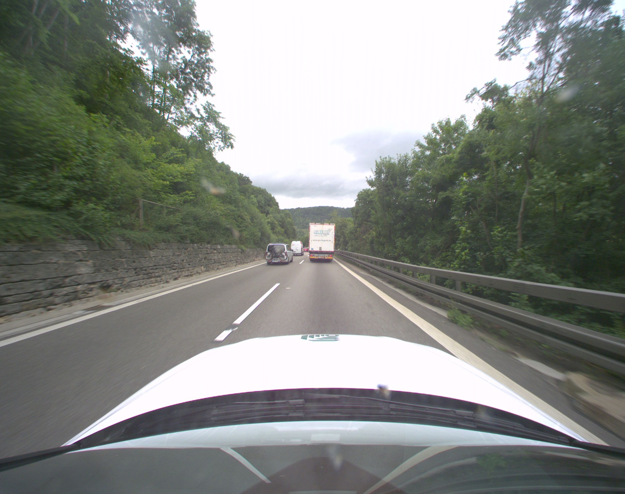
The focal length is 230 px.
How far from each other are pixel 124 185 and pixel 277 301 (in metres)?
7.23

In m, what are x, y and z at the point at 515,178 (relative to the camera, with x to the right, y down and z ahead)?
(9.28, -3.08, 10.92)

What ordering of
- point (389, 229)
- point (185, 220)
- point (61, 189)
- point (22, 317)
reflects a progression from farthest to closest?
1. point (389, 229)
2. point (185, 220)
3. point (61, 189)
4. point (22, 317)

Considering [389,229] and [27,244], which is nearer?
[27,244]

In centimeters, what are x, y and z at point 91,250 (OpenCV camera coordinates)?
(-671, 14, 695)

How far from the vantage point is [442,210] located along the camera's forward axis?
18253mm

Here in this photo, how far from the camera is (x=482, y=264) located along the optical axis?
43.2 feet

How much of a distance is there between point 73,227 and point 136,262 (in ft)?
7.48

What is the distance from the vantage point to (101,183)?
7.64 metres

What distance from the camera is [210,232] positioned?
595 inches

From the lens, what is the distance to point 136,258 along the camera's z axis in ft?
27.9

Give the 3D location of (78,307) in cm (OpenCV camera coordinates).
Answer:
(-606, 157, 596)

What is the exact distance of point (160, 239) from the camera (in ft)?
32.9

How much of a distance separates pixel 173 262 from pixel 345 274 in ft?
28.0

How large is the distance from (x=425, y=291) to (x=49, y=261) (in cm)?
972

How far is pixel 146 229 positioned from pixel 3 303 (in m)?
5.35

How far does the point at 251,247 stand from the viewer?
2390 centimetres

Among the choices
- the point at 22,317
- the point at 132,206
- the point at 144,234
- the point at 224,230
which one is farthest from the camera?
the point at 224,230

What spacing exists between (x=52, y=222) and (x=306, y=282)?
7.83 meters

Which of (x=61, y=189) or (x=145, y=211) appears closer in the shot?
(x=61, y=189)

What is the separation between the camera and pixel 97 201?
7.80 meters

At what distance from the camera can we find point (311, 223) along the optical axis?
73.6 ft

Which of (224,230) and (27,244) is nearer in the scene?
(27,244)
